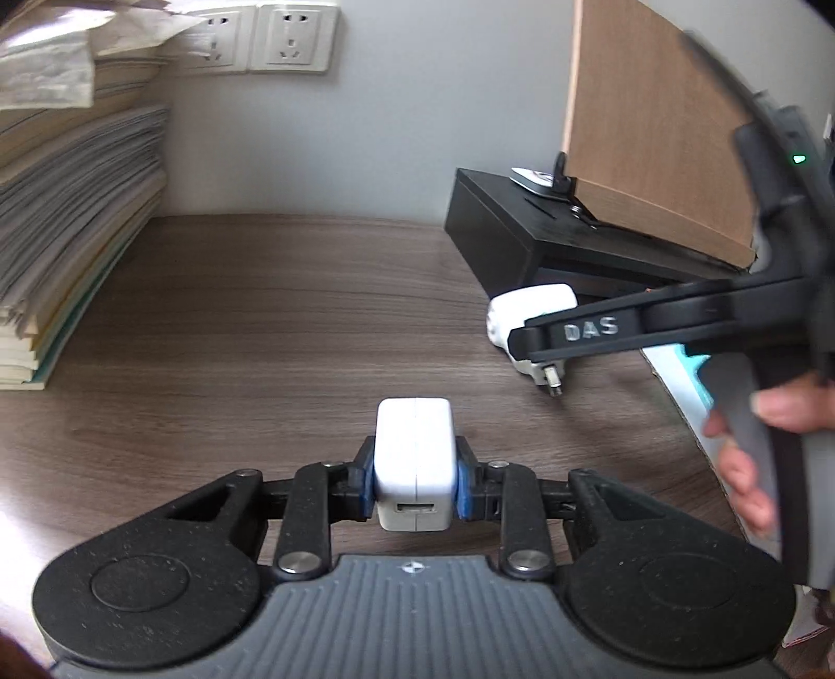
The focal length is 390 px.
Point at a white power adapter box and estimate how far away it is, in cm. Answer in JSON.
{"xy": [416, 465], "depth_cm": 12.4}
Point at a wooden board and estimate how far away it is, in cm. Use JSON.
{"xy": [651, 123], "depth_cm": 30.0}
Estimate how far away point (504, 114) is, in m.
0.391
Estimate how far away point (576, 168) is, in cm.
31.0
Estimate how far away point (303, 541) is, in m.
0.067
